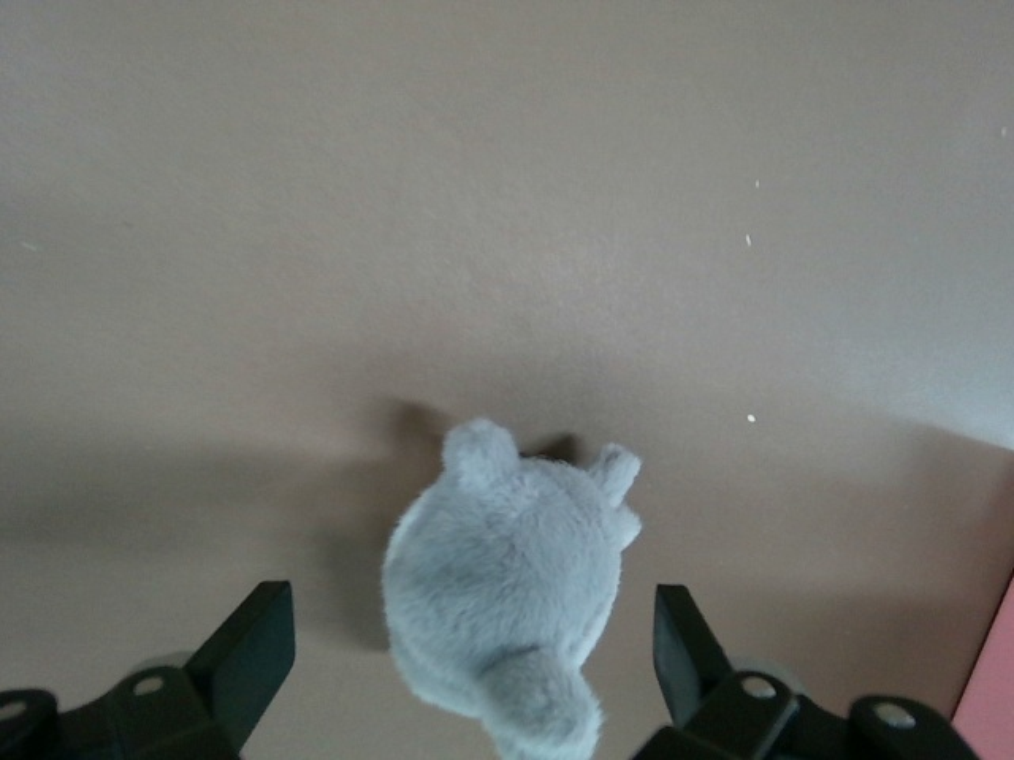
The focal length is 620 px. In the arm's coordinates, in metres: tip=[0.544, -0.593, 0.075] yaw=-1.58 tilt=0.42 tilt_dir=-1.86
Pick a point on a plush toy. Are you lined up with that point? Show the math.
Plush toy: at (501, 562)
Where the gripper would land: (452, 587)
Gap right in the picture ~ 0.015 m
Gap up in the picture ~ 0.005 m
Picture right, in the arm's axes = (cos(yaw), sin(yaw)) = (cos(-1.58), sin(-1.58)) = (-0.009, -1.000)
Picture up, in the arm's axes = (-sin(yaw), cos(yaw)) = (1.000, -0.009)
Move = gap right * picture right + gap up * picture up = 0.015 * (-0.009, -1.000) + 0.005 * (1.000, -0.009) = (0.005, -0.015) m
Goal = tip + move = (0.544, -0.593) + (0.005, -0.015) = (0.549, -0.608) m
Length of the move = sqrt(0.005**2 + (-0.015)**2) = 0.016 m
Lined up (within 0.02 m)? 0.016 < 0.02, so yes
